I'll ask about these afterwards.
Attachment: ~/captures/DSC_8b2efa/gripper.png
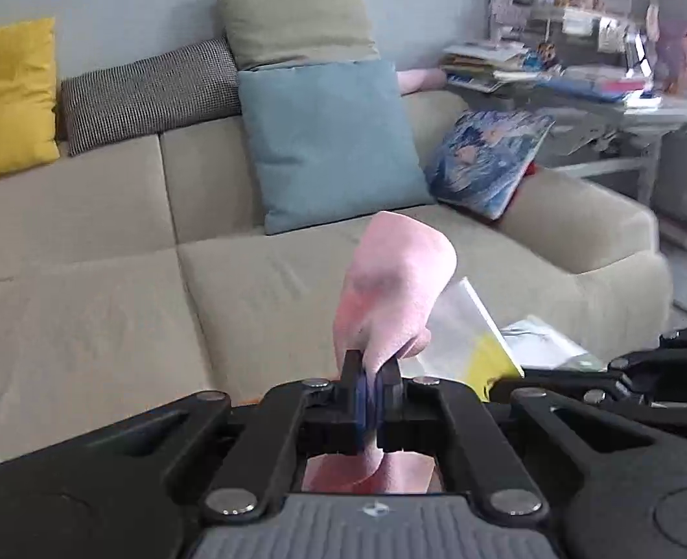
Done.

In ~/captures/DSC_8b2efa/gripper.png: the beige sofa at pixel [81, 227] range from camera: 1073 millimeters
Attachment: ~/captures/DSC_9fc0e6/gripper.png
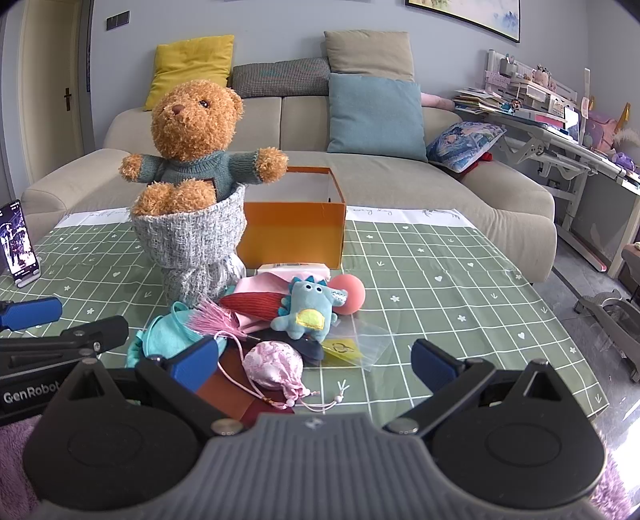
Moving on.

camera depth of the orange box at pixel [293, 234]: 450 millimeters
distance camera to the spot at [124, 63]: 1150 millimeters
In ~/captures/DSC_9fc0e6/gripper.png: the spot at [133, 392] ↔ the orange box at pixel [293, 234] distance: 386 millimeters
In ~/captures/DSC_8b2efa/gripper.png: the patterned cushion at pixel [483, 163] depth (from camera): 1160 millimeters
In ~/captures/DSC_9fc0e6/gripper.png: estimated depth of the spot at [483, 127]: 1041 millimeters
